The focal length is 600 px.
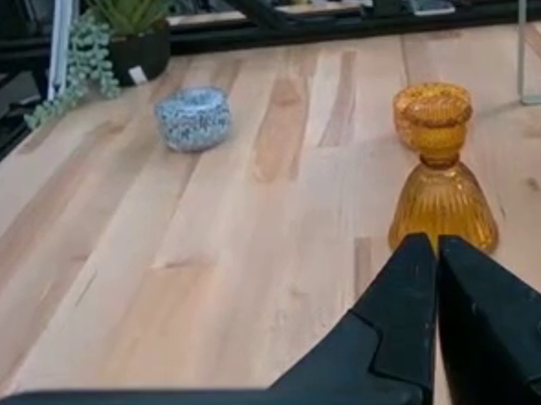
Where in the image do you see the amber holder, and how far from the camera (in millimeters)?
(439, 169), 358 millimeters

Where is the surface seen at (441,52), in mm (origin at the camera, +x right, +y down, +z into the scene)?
(194, -172, 653)

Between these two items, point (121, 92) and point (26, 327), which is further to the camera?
point (121, 92)

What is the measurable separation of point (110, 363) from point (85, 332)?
0.04 metres

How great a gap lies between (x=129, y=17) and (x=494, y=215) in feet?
1.51

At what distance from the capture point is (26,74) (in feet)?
2.64

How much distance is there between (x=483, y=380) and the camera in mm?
74

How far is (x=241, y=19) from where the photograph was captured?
2.636ft

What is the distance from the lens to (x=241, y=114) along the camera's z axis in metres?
0.60

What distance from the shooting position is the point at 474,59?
61.5 centimetres

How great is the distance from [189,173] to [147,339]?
0.18 metres

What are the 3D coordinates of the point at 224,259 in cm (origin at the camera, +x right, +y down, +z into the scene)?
(-2.7, 3.6, 40.1)

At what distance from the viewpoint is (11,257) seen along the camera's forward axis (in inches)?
17.81

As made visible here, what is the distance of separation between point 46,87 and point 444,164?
21.28 inches

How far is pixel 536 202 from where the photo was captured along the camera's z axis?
15.09 inches

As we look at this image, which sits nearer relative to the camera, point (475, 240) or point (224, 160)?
point (475, 240)

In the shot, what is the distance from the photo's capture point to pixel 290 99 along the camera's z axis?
1.979 ft

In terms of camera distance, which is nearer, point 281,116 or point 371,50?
point 281,116
